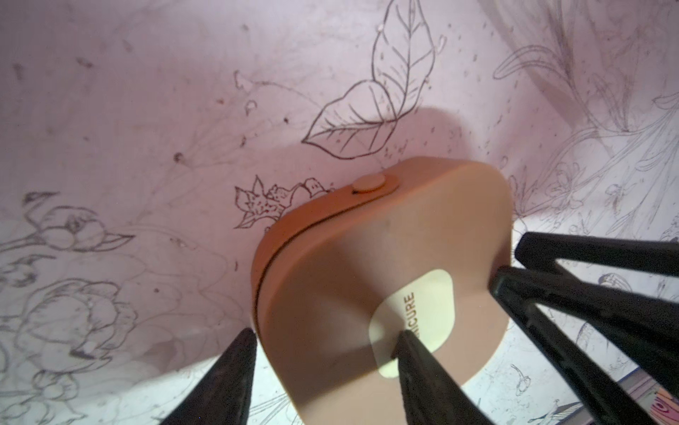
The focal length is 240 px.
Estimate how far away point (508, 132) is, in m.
0.122
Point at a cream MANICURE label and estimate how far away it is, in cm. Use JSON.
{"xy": [423, 312], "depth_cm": 9.3}
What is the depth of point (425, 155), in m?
0.107
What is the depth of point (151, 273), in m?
0.079
